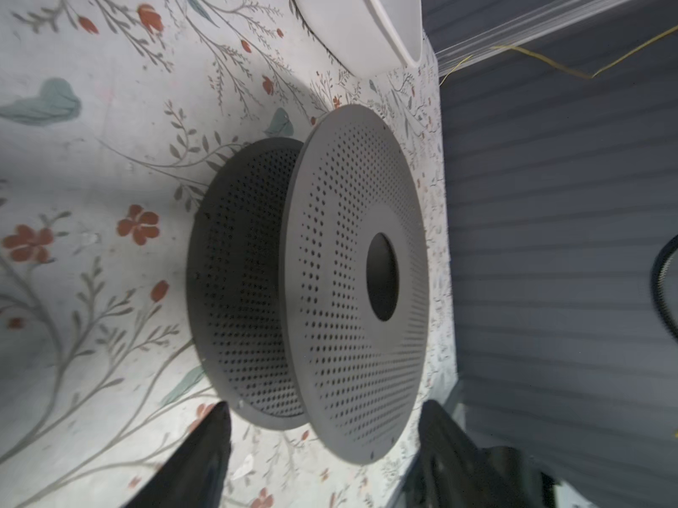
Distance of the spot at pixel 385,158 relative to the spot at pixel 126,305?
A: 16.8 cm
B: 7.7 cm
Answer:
A
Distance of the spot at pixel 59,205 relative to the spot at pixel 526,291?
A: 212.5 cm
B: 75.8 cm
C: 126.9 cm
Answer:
B
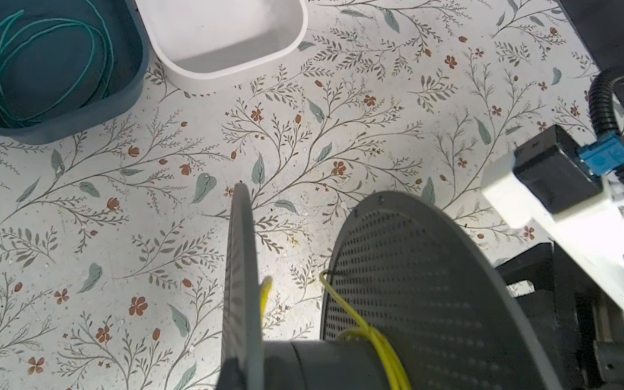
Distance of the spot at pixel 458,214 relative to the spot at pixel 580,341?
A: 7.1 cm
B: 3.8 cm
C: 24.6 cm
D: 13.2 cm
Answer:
C
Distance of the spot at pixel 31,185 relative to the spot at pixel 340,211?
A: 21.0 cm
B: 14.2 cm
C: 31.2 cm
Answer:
C
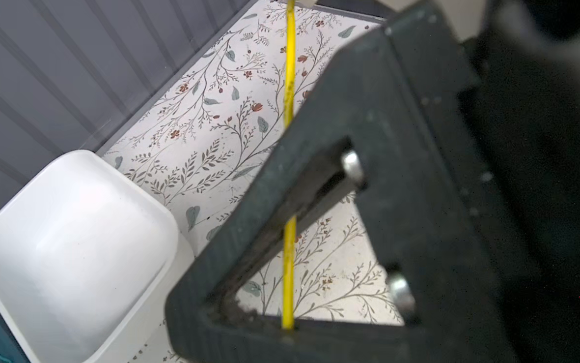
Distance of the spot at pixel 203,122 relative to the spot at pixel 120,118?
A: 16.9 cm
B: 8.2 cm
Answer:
A
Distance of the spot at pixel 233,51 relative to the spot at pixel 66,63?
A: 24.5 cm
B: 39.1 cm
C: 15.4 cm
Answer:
A
